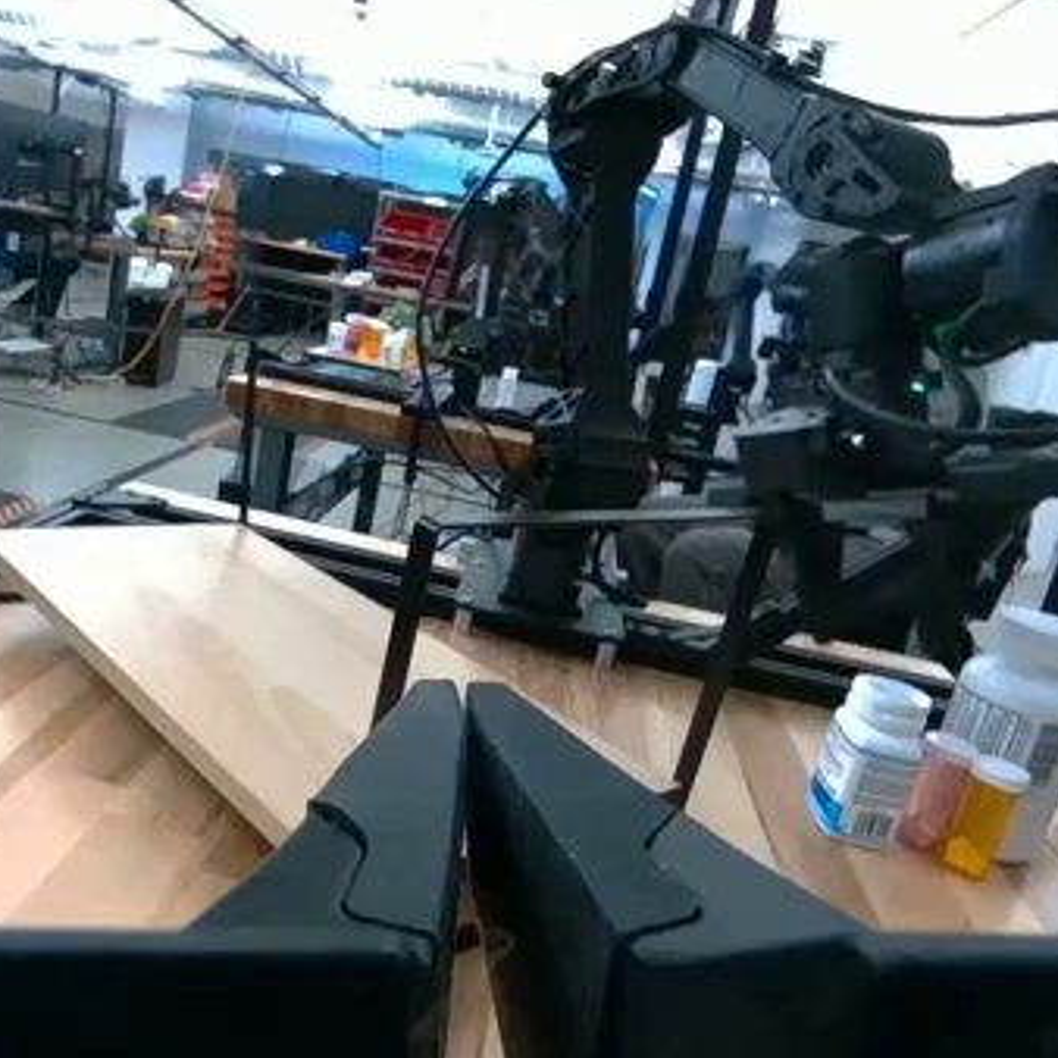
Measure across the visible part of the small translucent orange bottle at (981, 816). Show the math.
True span ≈ 6.6 cm
Edges: (958, 872), (1006, 760)
Span in the image = sqrt((1006 - 958)^2 + (872 - 760)^2) = 122 px
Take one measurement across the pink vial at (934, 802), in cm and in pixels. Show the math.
True span ≈ 6.5 cm
Edges: (922, 850), (953, 735)
Span in the image = sqrt((953 - 922)^2 + (850 - 735)^2) = 119 px
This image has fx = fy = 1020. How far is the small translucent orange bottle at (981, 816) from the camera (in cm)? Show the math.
Distance from the camera = focal length * true span / span in the image = 1020 * 6.6 / 122 = 55.2 cm
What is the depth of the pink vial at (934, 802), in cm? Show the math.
Distance from the camera = focal length * true span / span in the image = 1020 * 6.5 / 119 = 55.7 cm
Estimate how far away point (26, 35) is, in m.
5.08
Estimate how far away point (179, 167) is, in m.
5.24
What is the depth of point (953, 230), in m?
0.49
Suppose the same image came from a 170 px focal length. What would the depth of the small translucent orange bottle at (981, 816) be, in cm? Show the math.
Distance from the camera = focal length * true span / span in the image = 170 * 6.6 / 122 = 9.2 cm
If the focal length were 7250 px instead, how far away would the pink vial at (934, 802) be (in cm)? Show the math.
Distance from the camera = focal length * true span / span in the image = 7250 * 6.5 / 119 = 396.0 cm
